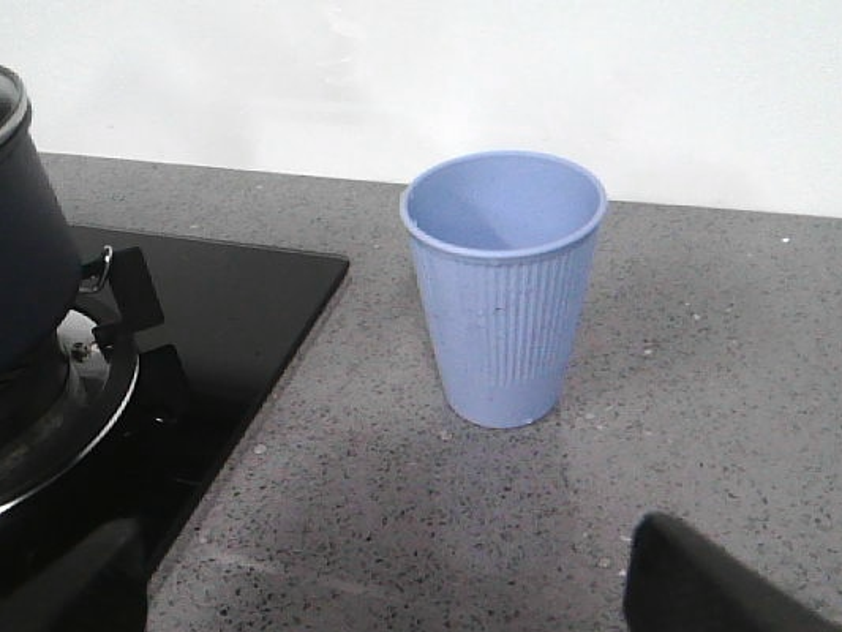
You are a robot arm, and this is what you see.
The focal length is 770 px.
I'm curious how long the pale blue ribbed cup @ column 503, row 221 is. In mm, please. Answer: 120 mm.
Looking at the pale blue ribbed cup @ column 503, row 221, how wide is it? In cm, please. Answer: 7 cm.
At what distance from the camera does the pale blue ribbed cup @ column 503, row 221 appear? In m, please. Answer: 0.36 m.
